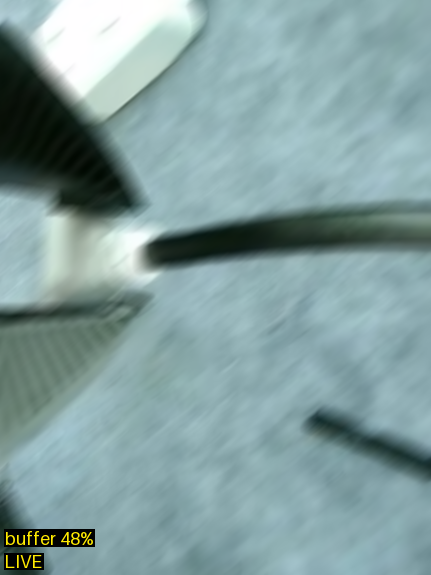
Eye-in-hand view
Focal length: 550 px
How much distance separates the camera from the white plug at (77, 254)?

about 125 millimetres

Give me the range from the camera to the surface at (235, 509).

about 155 millimetres

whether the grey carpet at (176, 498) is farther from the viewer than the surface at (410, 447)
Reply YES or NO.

YES

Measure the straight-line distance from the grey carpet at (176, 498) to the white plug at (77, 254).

about 87 millimetres

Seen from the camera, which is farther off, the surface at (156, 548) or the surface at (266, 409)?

the surface at (156, 548)

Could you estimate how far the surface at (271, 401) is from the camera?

about 143 millimetres

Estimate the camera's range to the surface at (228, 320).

about 150 millimetres

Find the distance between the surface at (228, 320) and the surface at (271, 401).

about 24 millimetres

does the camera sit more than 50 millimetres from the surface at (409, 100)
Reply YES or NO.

YES

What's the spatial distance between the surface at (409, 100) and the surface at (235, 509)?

about 113 millimetres

